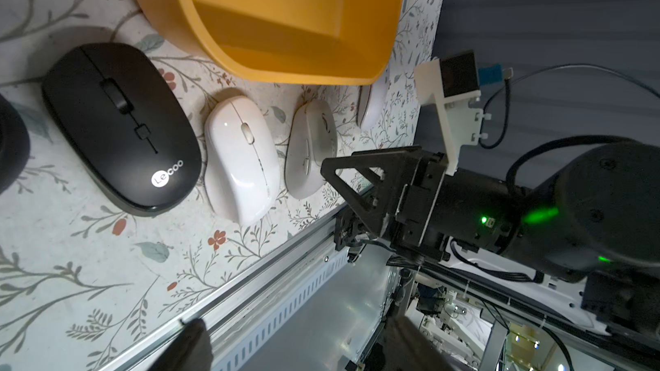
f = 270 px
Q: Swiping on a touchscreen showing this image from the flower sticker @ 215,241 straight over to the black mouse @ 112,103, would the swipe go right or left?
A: left
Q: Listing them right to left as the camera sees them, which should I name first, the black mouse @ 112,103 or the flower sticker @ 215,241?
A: the flower sticker
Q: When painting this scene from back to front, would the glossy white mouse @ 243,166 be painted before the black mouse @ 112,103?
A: yes
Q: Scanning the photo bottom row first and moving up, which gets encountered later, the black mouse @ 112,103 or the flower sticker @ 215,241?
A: the black mouse
